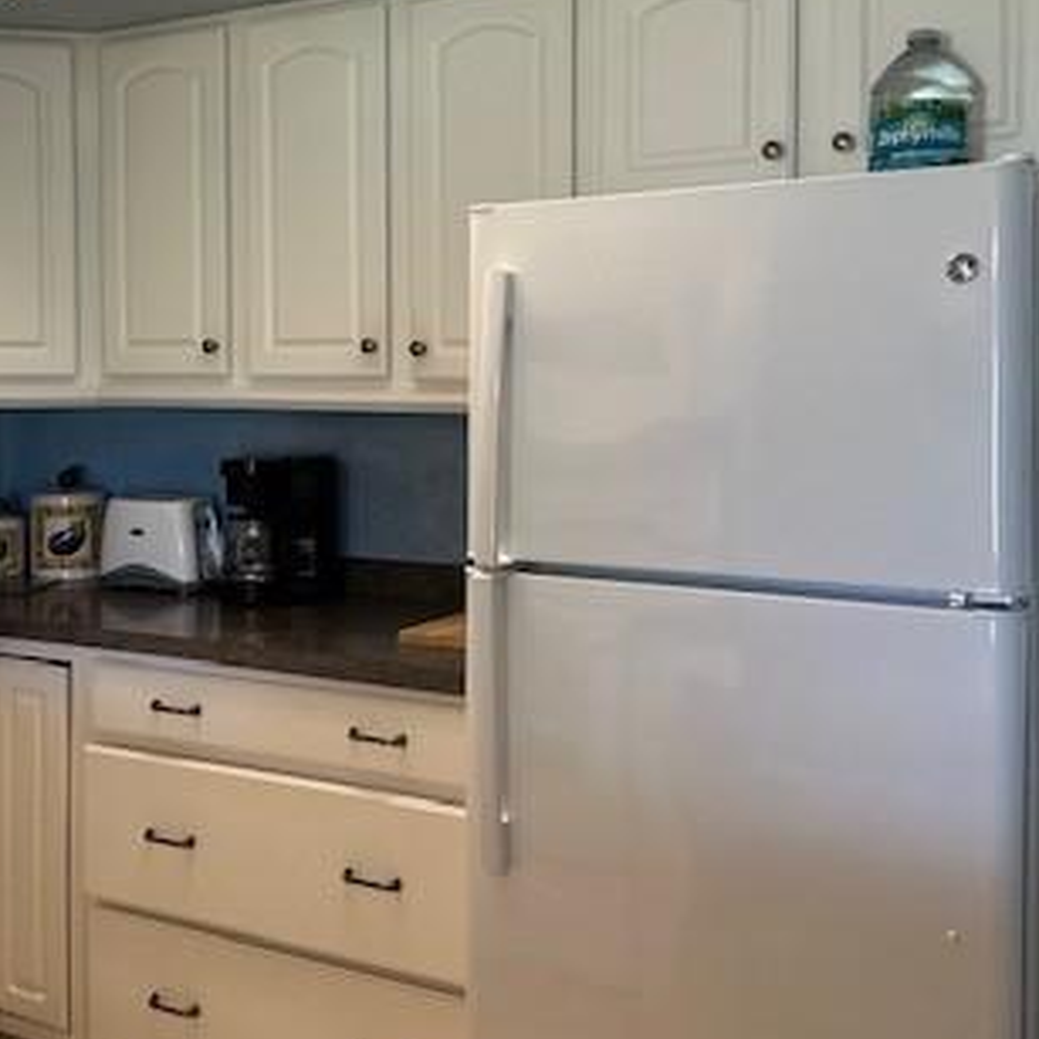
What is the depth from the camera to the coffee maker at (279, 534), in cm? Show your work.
Edges: (288, 453), (289, 597)
True size across the line of sight: about 29.1 cm
Apparent size = sqrt((289 - 288)^2 + (597 - 453)^2) = 144 px
Focal length: about 1560 px
Depth = focal length * true size / apparent size = 1560 * 29.1 / 144 = 315.2 cm
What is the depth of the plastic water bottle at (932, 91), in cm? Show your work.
Edges: (925, 28), (925, 168)
True size across the line of sight: about 20.3 cm
Apparent size = 168 - 28 = 140 px
Depth = focal length * true size / apparent size = 1560 * 20.3 / 140 = 226.2 cm
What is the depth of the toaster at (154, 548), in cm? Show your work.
Edges: (99, 544), (224, 544)
True size across the line of sight: about 25.8 cm
Apparent size = 224 - 99 = 125 px
Depth = focal length * true size / apparent size = 1560 * 25.8 / 125 = 322.0 cm
